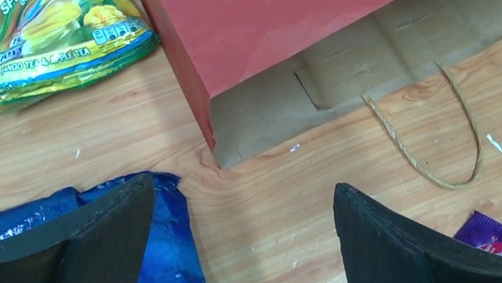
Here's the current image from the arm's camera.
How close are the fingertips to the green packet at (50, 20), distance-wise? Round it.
Distance is 23 centimetres.
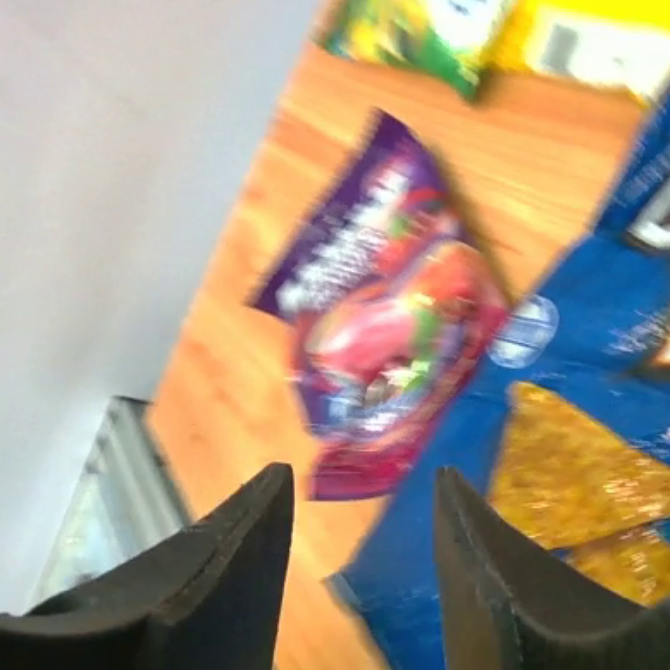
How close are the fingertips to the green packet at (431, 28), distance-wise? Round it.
Distance is 27 centimetres.
